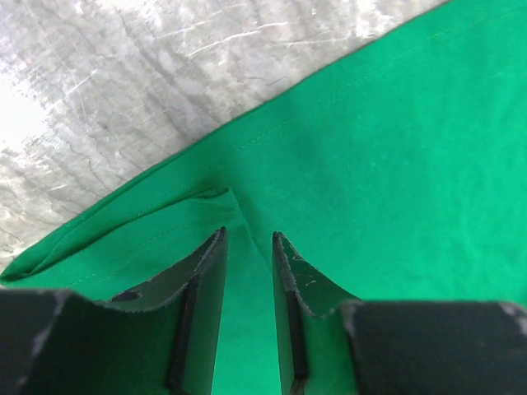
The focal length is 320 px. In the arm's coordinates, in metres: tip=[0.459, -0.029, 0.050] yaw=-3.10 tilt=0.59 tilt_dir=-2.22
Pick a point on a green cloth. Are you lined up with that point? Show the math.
Green cloth: pixel (387, 164)
Going straight down, the gripper lands at: (227, 206)
Offset right in the image ≈ 0.108 m
Offset up in the image ≈ 0.013 m
Image right, in the arm's axes = (cos(yaw), sin(yaw)) = (cos(-3.10), sin(-3.10)) = (-0.999, -0.042)
Image up, in the arm's axes = (-sin(yaw), cos(yaw)) = (0.042, -0.999)
Move = offset right * image right + offset up * image up = 0.108 * (-0.999, -0.042) + 0.013 * (0.042, -0.999) = (-0.107, -0.018) m
Target = tip + move = (0.459, -0.029) + (-0.107, -0.018) = (0.352, -0.047) m
Distance to move = sqrt((-0.107)^2 + (-0.018)^2) = 0.109 m
Lined up (within 0.02 m)? 0.109 >= 0.02, so no
